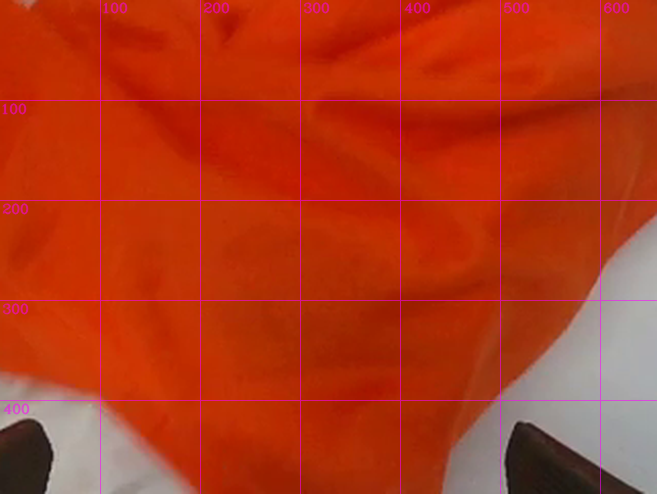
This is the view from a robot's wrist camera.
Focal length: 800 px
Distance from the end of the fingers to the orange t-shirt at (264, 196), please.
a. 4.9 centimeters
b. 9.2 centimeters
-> b
